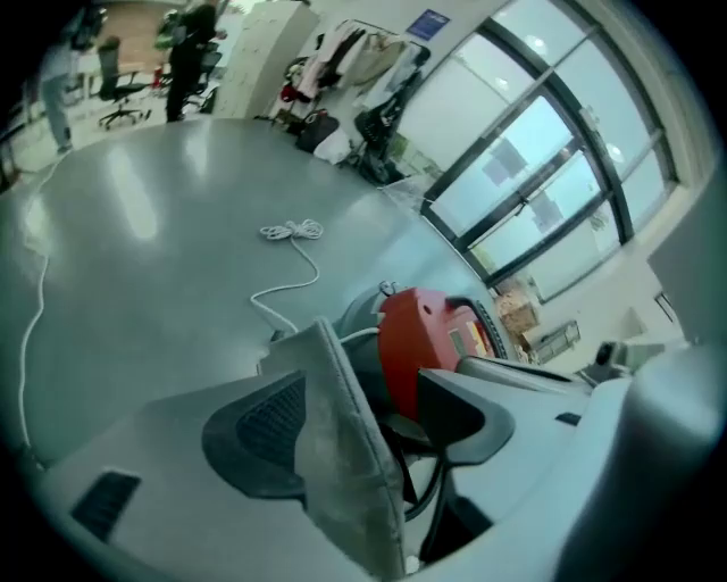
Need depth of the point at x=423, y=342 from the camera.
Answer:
roughly 0.15m
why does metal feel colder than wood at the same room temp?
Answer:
Metal conducts heat away from your skin faster than wood does.
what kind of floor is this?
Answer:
smooth, shiny grey floor
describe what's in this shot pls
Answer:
A fisheye view of a room with a red and grey machine by the gripper, a pale cord on a shiny floor, a clothes rack, glass doors and people in the background.
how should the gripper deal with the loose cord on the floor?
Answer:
lift it gently, avoid snagging
